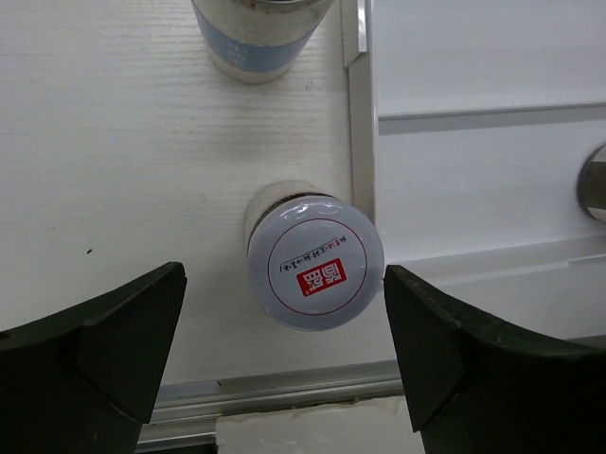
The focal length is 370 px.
* **the spot at (199, 324) or the spot at (236, 36) in front:** the spot at (236, 36)
* **distance from camera to the tabletop located at (114, 170):** 229 millimetres
* **estimated depth of the spot at (266, 383):** 277 millimetres
